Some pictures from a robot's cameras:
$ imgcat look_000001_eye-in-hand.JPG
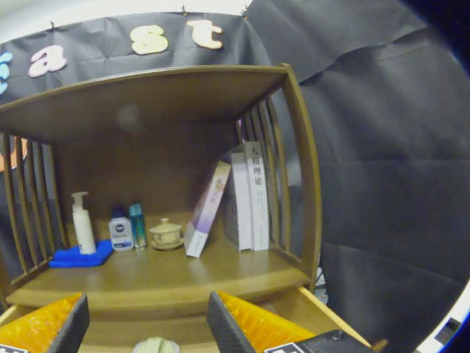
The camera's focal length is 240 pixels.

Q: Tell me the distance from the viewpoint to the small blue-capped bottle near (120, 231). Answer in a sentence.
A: The small blue-capped bottle near (120, 231) sits 56.5 cm from the camera.
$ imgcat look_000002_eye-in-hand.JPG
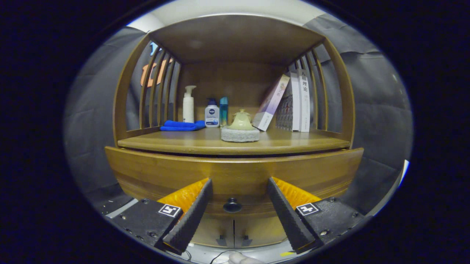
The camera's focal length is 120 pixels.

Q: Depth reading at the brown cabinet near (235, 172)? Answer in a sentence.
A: From the lens, the brown cabinet near (235, 172) is about 14.7 cm away.
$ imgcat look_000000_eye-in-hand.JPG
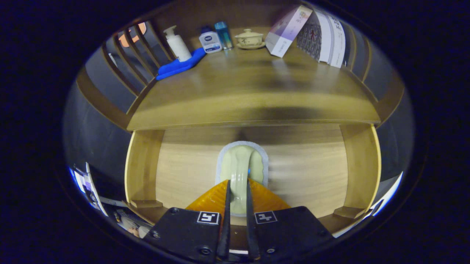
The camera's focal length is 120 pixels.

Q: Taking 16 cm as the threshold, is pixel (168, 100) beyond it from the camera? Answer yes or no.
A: yes
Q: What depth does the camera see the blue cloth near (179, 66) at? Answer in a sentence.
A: From the lens, the blue cloth near (179, 66) is about 24.3 cm away.
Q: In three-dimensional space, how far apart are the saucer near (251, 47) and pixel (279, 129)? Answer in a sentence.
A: Going straight from the saucer near (251, 47) to pixel (279, 129) covers 27.5 cm.
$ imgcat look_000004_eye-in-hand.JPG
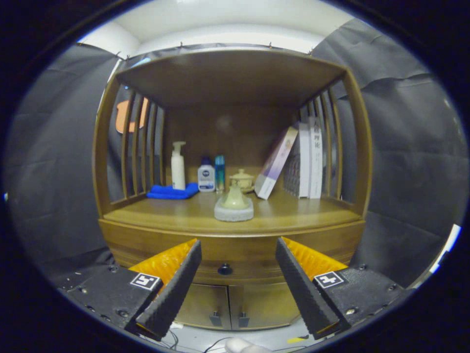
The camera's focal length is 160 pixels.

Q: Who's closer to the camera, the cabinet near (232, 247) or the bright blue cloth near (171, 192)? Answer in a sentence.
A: When the cabinet near (232, 247) and the bright blue cloth near (171, 192) are compared by distance to the camera, the closer is the cabinet.
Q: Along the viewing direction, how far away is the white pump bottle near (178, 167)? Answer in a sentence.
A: From the viewpoint of this photo, the white pump bottle near (178, 167) is 51.0 cm away.
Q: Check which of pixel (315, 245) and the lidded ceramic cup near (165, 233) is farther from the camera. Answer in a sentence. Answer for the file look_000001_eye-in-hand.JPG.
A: Measured from the camera, the farther of pixel (315, 245) and the lidded ceramic cup near (165, 233) is the lidded ceramic cup near (165, 233).
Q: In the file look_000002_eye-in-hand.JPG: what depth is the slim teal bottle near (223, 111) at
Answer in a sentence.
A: The slim teal bottle near (223, 111) lies at roughly 48.0 cm from the camera.
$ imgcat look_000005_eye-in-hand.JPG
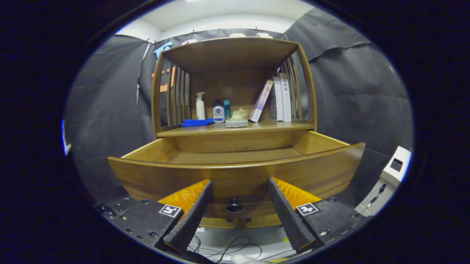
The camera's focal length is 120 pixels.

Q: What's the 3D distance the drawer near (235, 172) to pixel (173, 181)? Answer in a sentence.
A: A straight line from the drawer near (235, 172) to pixel (173, 181) would be 9.5 cm long.
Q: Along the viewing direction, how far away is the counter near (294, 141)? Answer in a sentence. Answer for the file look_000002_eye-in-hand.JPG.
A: The counter near (294, 141) lies at roughly 22.0 cm from the camera.
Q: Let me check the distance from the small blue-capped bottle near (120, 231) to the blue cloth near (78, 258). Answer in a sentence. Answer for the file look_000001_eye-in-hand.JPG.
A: Going straight from the small blue-capped bottle near (120, 231) to the blue cloth near (78, 258) covers 14.9 cm.
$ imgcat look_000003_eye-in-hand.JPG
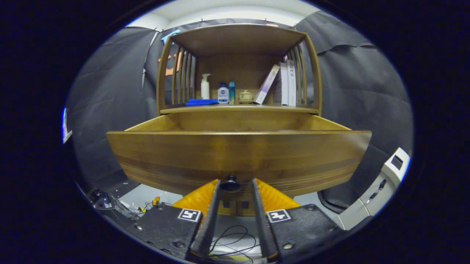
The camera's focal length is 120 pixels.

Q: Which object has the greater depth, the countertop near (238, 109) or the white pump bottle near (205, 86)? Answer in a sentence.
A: Between the countertop near (238, 109) and the white pump bottle near (205, 86), the more distant from the lens is the white pump bottle.
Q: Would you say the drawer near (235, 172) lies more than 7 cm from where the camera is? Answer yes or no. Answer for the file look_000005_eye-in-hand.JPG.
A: yes
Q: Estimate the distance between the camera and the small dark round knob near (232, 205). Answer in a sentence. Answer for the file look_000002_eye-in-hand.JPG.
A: Seen from the camera, the small dark round knob near (232, 205) lies at a depth of 13.8 cm.
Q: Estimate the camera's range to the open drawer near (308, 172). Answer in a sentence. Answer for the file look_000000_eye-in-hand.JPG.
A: The camera depth at the open drawer near (308, 172) is 21.1 cm.
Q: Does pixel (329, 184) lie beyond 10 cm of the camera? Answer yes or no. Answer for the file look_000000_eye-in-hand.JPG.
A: yes
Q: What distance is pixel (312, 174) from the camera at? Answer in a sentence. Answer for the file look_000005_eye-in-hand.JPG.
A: From where the picture was taken, pixel (312, 174) is about 15.3 cm away.
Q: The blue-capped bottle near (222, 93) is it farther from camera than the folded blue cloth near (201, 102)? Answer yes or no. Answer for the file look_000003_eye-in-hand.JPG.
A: yes
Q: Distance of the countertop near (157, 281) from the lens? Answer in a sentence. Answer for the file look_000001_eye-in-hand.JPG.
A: The range from the camera to the countertop near (157, 281) is 38.0 cm.
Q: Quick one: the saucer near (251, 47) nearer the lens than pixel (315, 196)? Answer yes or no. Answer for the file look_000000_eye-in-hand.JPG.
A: no
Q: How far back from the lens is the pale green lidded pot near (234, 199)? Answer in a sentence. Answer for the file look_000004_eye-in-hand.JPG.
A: The pale green lidded pot near (234, 199) has a depth from the camera of 28.8 cm.
